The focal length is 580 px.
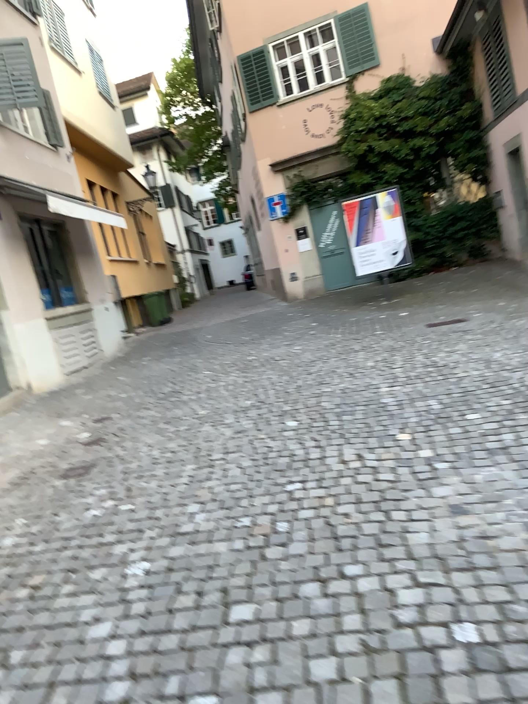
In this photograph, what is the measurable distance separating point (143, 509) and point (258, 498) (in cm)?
69

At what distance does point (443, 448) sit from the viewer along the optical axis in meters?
3.52

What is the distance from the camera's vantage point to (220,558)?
2.70m

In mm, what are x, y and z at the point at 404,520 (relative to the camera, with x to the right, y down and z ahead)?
(663, 822, 2736)

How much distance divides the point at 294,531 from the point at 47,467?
241cm

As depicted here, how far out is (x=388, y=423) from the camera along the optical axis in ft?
13.5

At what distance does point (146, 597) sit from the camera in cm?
250

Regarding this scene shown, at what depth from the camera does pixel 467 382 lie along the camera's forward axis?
4695 millimetres

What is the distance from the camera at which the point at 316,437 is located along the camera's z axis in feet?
13.5

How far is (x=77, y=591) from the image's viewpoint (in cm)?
266

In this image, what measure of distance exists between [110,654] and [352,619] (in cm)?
91

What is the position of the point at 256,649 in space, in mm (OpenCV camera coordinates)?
(-24, 1066, 2043)

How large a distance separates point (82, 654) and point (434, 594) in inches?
52.5

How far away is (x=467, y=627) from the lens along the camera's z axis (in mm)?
1963

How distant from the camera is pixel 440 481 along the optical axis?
309 centimetres

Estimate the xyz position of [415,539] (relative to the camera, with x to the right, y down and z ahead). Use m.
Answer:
(0.67, 0.85, 2.56)

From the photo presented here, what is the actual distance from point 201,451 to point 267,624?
2.18 meters
